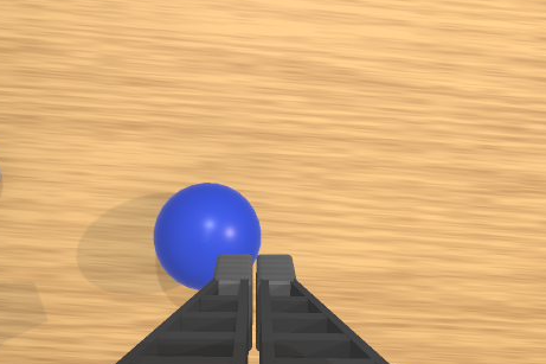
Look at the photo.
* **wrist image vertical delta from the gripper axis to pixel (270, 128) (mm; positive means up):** 29
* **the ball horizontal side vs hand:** left
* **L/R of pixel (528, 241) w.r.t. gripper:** right
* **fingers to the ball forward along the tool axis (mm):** 38
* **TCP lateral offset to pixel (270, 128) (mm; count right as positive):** 7
